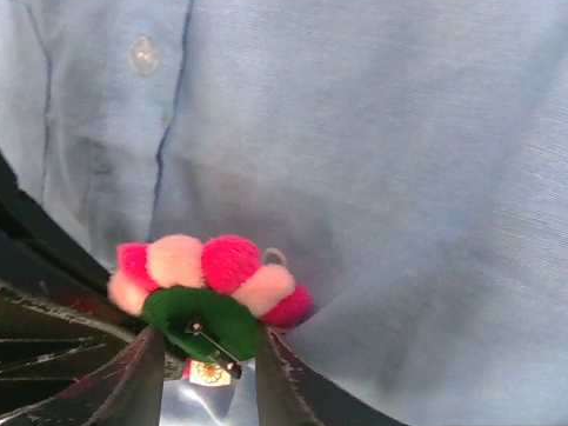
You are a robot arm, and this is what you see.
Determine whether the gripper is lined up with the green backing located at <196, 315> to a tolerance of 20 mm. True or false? true
